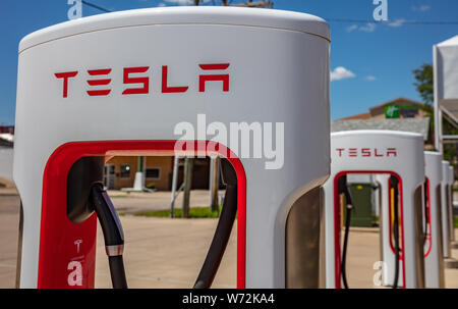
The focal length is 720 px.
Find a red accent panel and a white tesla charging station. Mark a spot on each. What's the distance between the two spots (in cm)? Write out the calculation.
Red accent panel: at (70, 233), depth ≈ 246.8 cm
White tesla charging station: at (146, 111), depth ≈ 217.6 cm
Gap in the image plane ≈ 49.0 cm
Depth gap = 246.8 − 217.6 = 29.2 cm
Total distance = √(gap in the image plane² + depth gap²) = √(49.0² + 29.2²) = 57.0 cm
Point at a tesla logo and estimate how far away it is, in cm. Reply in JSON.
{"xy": [141, 80], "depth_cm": 218.0}
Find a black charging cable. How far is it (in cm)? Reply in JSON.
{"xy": [220, 228], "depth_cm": 230.1}
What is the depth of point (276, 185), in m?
2.141
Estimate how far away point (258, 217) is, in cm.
214.6
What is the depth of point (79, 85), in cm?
224.0
